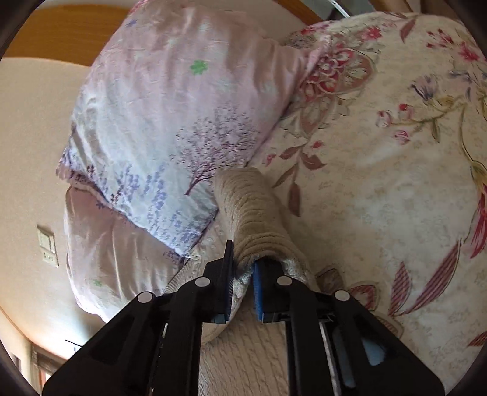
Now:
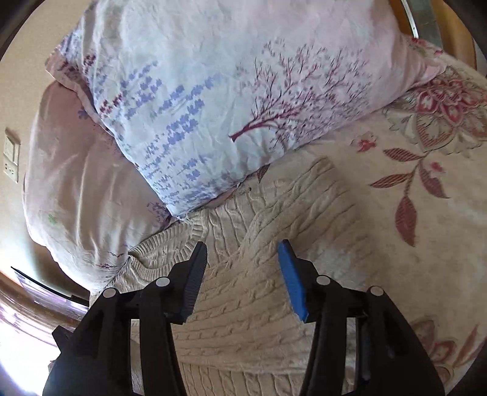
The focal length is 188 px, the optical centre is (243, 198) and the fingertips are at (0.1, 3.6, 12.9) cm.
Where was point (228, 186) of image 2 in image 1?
[203, 223]
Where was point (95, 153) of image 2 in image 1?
[117, 228]
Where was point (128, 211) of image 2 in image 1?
[152, 262]
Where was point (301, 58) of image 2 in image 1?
[197, 131]
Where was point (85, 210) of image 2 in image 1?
[121, 270]
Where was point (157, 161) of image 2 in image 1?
[155, 222]
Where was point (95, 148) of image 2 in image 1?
[116, 225]
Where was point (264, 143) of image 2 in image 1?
[207, 190]
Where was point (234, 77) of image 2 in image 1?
[171, 161]
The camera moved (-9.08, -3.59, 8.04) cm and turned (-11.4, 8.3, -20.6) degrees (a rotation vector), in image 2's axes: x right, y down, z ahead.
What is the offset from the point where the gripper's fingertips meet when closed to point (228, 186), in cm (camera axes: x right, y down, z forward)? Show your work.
Same point in image 1: (203, 223)
Lens distortion: small
With the camera's turn undone = (203, 223) rotated by (11.4, -8.3, 20.6) degrees = (174, 165)
Shift in x = 174 - 228 = -54 px
Pixels from centre = 174 - 243 = -69 px
Depth = (focal length · move right - pixels from centre · move ahead) / shift = (188 · (-9.08) - (-69) · 8.04) / (-54) = (-1707.04 - (-554.76)) / (-54) = -1152.28 / (-54) = 21.3 cm
Right of the camera = (x - centre x) · depth / focal length = (228 - 243) · 21.3 / 188 = -1.7 cm
Down from the camera = (y - centre y) · depth / focal length = (186 - 198) · 21.3 / 188 = -1.4 cm
From the fingertips = (right, down, depth) - fingertips = (-1.7, -1.4, 21.3) - (0.1, 3.6, 12.9) = (-1.8, -5.0, 8.4) cm
Is that point where the fingertips would close? no
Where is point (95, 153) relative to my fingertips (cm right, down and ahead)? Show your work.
Same point in image 1: (117, 228)
Lens distortion: too large to triangulate
Estimated depth ≈ 20.2 cm
Right of the camera ≈ -21.3 cm
Down from the camera ≈ -6.5 cm
From the fingertips = (right, down, depth) - fingertips = (-21.3, -6.5, 20.2) - (0.1, 3.6, 12.9) = (-21.4, -10.1, 7.3) cm
Is that point where the fingertips would close? no
